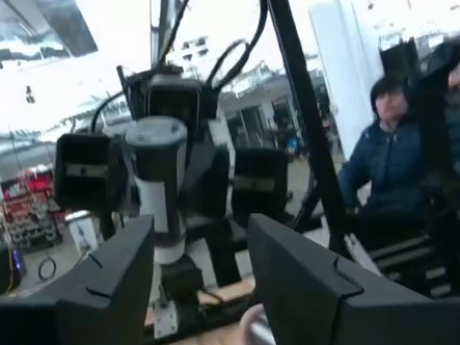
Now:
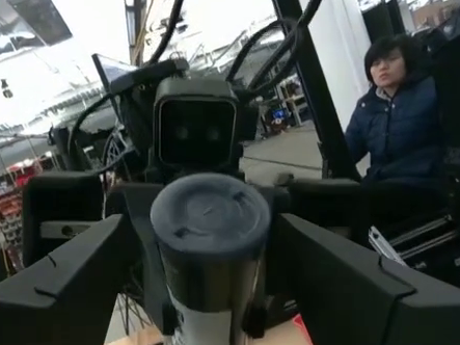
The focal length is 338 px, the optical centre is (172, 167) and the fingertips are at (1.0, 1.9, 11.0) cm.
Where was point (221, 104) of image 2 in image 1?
[190, 92]
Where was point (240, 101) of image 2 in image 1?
[202, 91]
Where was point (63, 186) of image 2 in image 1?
[84, 140]
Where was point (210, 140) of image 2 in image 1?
[183, 116]
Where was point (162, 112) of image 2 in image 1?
[151, 95]
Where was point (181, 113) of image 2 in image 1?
[165, 98]
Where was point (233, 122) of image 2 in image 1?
[197, 103]
